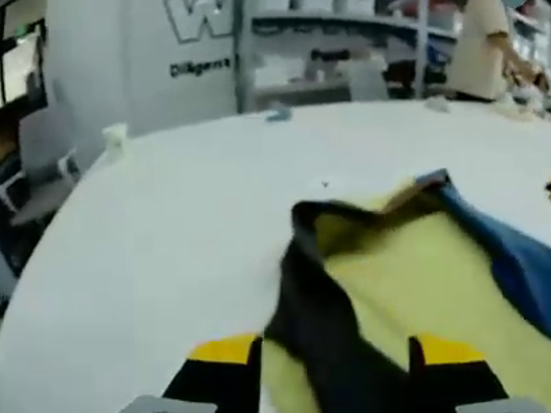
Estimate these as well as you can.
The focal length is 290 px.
Tell me how far into the scene the yellow template @ (437, 293) sits, measured from the camera. (Unit: millimeters) Roughly is fine.
=> 214 mm.
The garment @ (532, 286) is how far from the light shirt @ (481, 35)? (Unit: millimeters) Roughly is fine.
=> 1461 mm.
How far does the garment @ (532, 286) lie from the point of view of this shot? (Unit: millimeters) Roughly is fine.
=> 170 mm.
please estimate depth for the wide white table @ (140, 252)
(Unit: millimeters) Roughly is fine.
=> 319 mm.
I'd like to know the distance between pixel (214, 163) and the yellow template @ (437, 293). (Unit: millimeters) Roughly is fine.
=> 444 mm.
Range to the light shirt @ (481, 35)? (Unit: millimeters) Roughly is fine.
=> 984 mm.
Seen from the camera, which is farther off, pixel (214, 163) or pixel (260, 222)?
=> Pixel (214, 163).
distance from camera to pixel (419, 18)? (Unit: millimeters) Roughly is fine.
=> 1879 mm.
